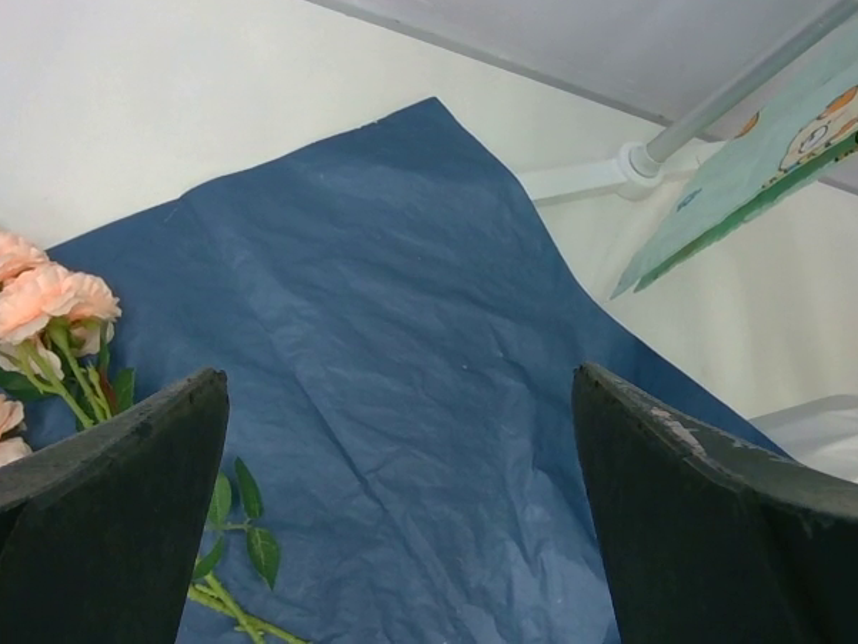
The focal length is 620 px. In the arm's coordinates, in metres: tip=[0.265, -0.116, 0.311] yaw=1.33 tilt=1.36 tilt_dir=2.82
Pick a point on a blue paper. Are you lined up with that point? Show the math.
Blue paper: at (351, 273)
Spot straight below the gripper: (254, 526)
Error right in the image ≈ 0.059 m
Error up in the image ≈ 0.197 m
Image right, in the arm's axes = (cos(yaw), sin(yaw)) = (cos(1.33), sin(1.33)) = (0.238, 0.971)
Image up, in the arm's axes = (-sin(yaw), cos(yaw)) = (-0.971, 0.238)
Move = error right × image right + error up × image up = 0.059 × (0.238, 0.971) + 0.197 × (-0.971, 0.238) = (-0.177, 0.104) m
Goal = tip + move = (0.265, -0.116) + (-0.177, 0.104) = (0.088, -0.012) m
Length of the move = √((-0.177)² + 0.104²) = 0.205 m
Lined up (within 0.02 m)? 0.205 ≥ 0.02, so no
